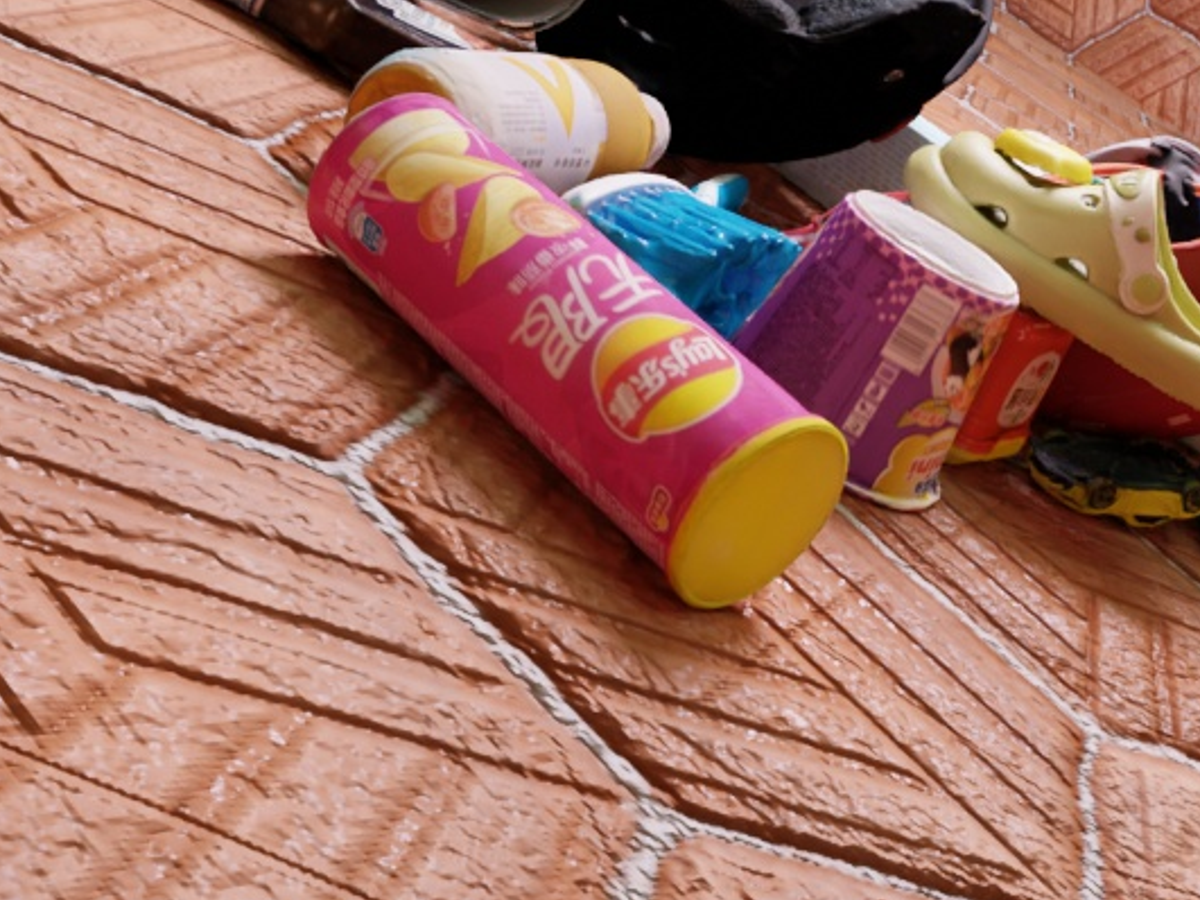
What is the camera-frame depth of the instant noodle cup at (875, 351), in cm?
86.4
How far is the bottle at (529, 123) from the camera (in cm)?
89.1
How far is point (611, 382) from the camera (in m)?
0.66
